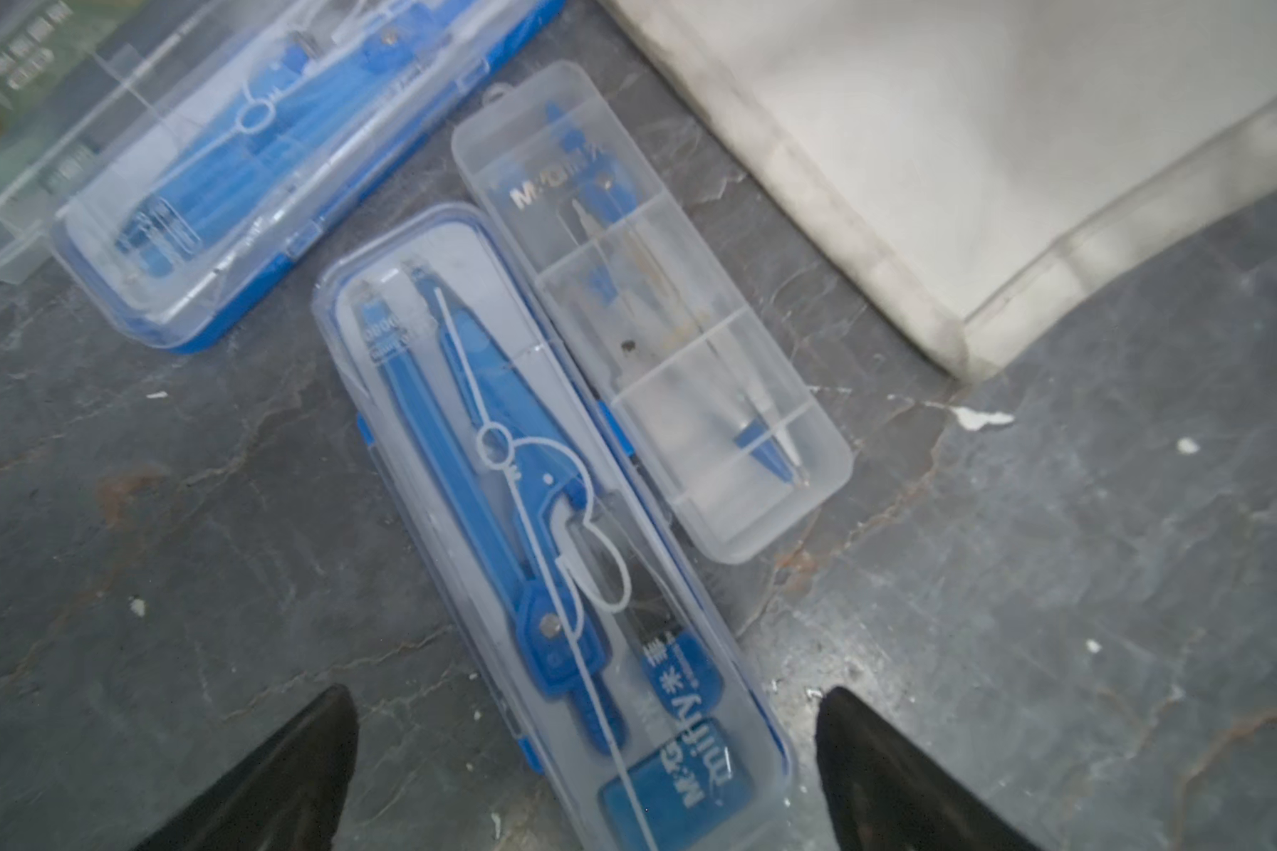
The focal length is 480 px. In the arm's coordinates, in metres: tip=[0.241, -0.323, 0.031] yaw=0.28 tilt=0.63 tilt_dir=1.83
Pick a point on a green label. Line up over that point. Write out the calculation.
Green label: at (30, 60)
Spot straight below the gripper: (588, 680)
Offset right in the picture ≈ -0.146 m
Offset up in the picture ≈ 0.146 m
Picture right, in the arm's axes = (cos(yaw), sin(yaw)) = (cos(0.28), sin(0.28)) = (0.961, 0.276)
Picture up, in the arm's axes = (-sin(yaw), cos(yaw)) = (-0.276, 0.961)
Move = offset right × picture right + offset up × picture up = -0.146 × (0.961, 0.276) + 0.146 × (-0.276, 0.961) = (-0.181, 0.100) m
Target = tip + move = (0.241, -0.323) + (-0.181, 0.100) = (0.060, -0.223) m
Length of the move = √((-0.181)² + 0.100²) = 0.207 m
Lined up already (within 0.02 m)? 0.207 ≥ 0.02, so no
